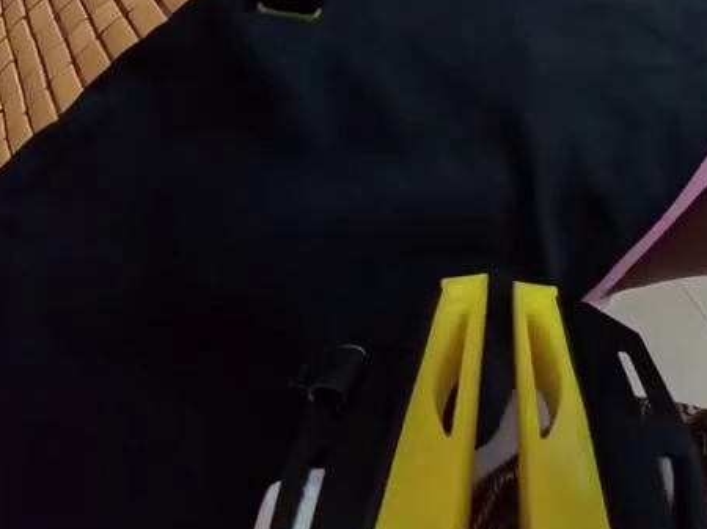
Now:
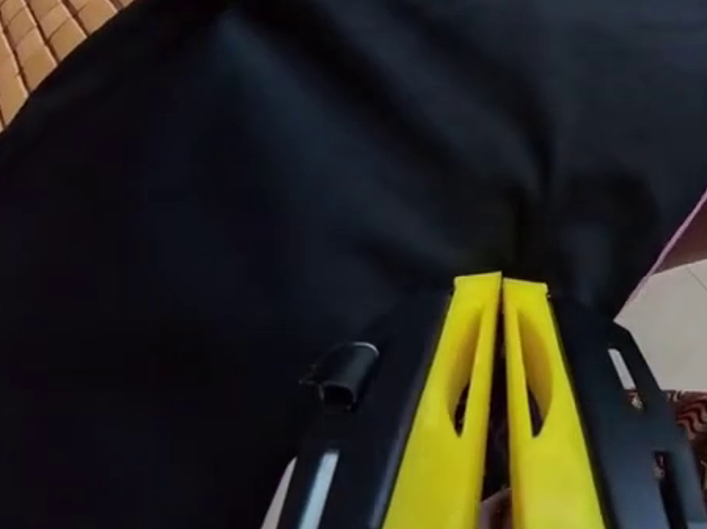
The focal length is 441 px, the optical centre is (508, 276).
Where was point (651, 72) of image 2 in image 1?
[623, 110]
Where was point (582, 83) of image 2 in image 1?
[559, 118]
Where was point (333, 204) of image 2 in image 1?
[344, 205]
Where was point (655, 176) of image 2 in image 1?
[618, 203]
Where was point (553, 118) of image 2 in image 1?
[531, 147]
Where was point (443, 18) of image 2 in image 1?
[448, 53]
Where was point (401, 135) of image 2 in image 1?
[403, 153]
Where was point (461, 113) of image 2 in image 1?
[453, 138]
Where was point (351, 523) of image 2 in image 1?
on the gripper
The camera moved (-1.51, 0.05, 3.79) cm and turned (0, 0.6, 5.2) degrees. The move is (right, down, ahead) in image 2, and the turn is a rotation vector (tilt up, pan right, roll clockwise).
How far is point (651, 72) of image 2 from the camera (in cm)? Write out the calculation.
Same point in image 1: (623, 110)
Lens distortion: too large to triangulate
Estimated depth ≈ 19.1 cm
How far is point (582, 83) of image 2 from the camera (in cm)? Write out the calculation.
Same point in image 1: (559, 118)
Lens distortion: too large to triangulate
Estimated depth ≈ 18.0 cm
